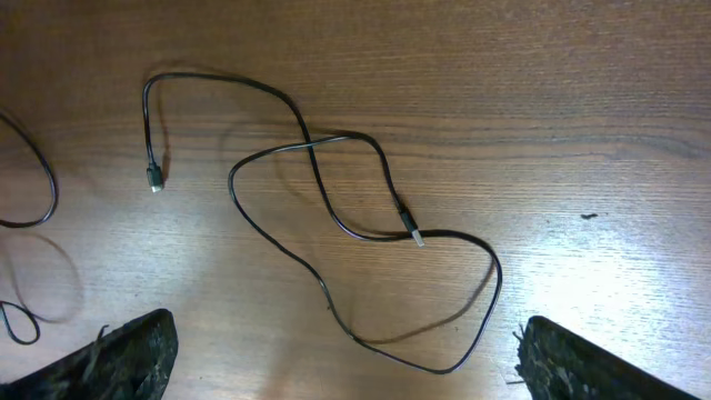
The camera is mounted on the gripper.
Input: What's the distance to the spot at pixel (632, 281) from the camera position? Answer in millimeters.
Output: About 260 millimetres.
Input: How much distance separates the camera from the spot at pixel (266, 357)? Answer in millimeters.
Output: About 363 millimetres.
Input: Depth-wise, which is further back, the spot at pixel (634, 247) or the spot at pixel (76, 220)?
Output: The spot at pixel (76, 220).
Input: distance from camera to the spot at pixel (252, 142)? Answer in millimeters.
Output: About 279 millimetres.
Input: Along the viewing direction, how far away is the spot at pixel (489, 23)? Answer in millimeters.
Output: About 219 millimetres.
